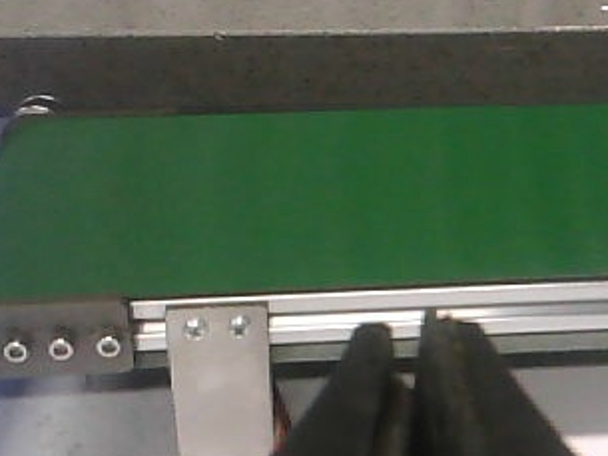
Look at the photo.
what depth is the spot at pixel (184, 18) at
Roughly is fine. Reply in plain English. The camera depth at the spot at pixel (184, 18) is 51 cm.
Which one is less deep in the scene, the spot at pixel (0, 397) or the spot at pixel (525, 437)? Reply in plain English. Between the spot at pixel (0, 397) and the spot at pixel (525, 437), the one more in the foreground is the spot at pixel (525, 437).
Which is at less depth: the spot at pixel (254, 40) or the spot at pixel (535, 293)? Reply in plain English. Depth-wise, of the spot at pixel (254, 40) and the spot at pixel (535, 293), the nearer is the spot at pixel (535, 293).
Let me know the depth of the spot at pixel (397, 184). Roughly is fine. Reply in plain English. The spot at pixel (397, 184) has a depth from the camera of 40 cm.
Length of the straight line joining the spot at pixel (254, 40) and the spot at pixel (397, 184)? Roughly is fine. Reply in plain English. The distance separating the spot at pixel (254, 40) and the spot at pixel (397, 184) is roughly 14 cm.
